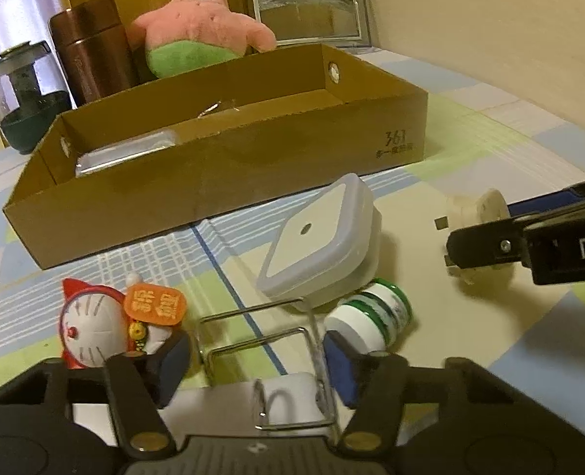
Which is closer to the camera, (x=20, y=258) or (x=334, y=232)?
(x=334, y=232)

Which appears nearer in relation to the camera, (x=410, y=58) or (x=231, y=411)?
(x=231, y=411)

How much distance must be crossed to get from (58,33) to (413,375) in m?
0.57

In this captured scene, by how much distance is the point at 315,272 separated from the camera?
16.2cm

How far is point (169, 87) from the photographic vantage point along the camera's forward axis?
14.98 inches

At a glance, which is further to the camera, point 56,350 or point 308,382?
point 56,350

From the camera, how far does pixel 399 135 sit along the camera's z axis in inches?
10.77

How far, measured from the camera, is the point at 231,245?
24.1cm

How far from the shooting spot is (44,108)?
1.384 feet

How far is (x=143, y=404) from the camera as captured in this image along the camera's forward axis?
0.228 ft

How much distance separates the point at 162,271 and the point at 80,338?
89 mm

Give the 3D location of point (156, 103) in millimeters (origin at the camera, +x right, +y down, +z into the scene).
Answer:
(-156, -160, 385)

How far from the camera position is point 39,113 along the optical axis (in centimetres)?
40.7

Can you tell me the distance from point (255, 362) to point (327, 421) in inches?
1.95

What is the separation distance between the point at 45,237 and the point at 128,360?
19.2 centimetres

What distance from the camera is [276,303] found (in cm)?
19.2

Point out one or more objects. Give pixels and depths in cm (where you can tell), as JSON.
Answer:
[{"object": "open cardboard box", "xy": [218, 193], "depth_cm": 25.2}, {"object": "white square night light", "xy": [311, 242], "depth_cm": 17.0}, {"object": "dark glass pot", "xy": [23, 91]}, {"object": "wire-framed white holder", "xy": [286, 398]}, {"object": "green-and-white bottle", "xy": [369, 320], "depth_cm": 15.1}, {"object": "brown flask", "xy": [91, 47], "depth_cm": 40.7}]

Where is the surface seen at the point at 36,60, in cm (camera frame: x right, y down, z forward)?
(-36.2, -26.4, 38.3)
